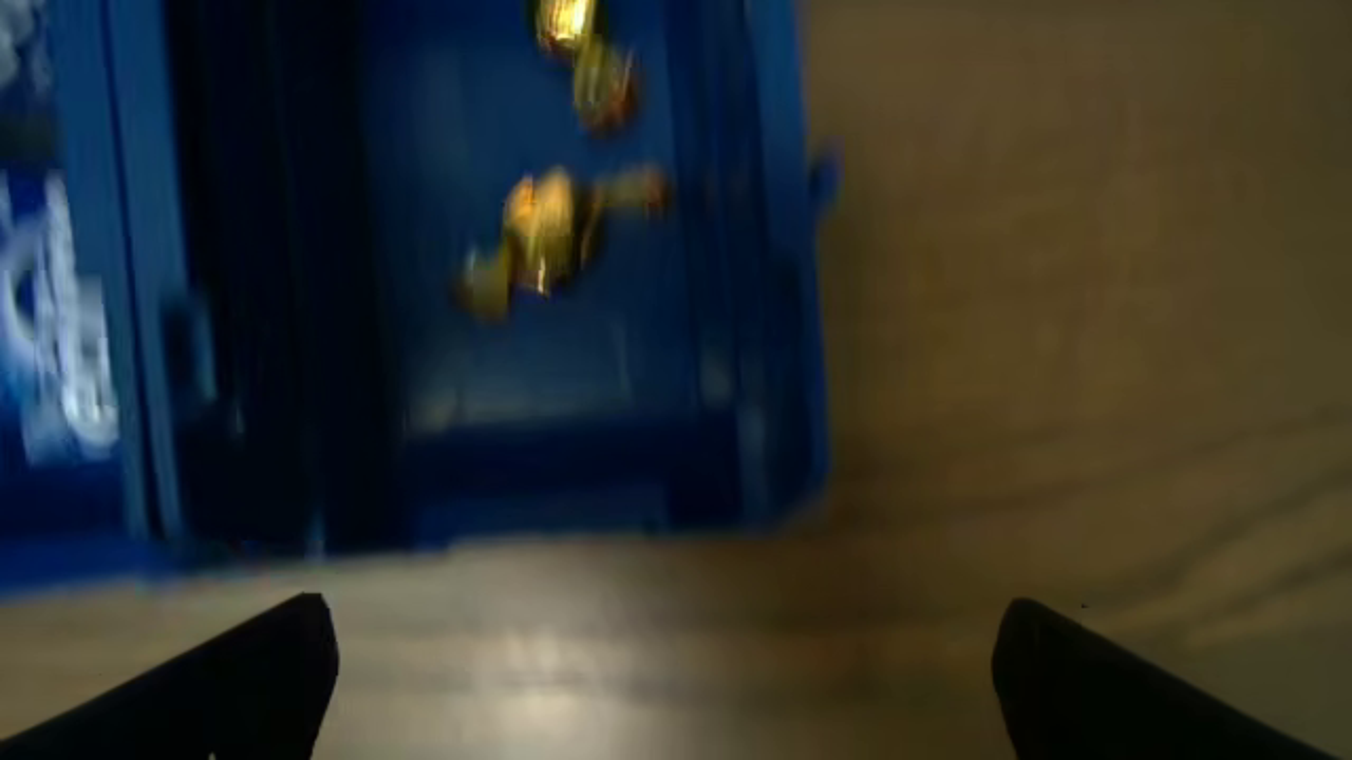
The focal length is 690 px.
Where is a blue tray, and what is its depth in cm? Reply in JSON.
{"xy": [307, 136], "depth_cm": 14.3}
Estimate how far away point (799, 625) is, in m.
0.196
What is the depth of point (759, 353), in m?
0.123
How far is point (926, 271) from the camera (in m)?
0.200
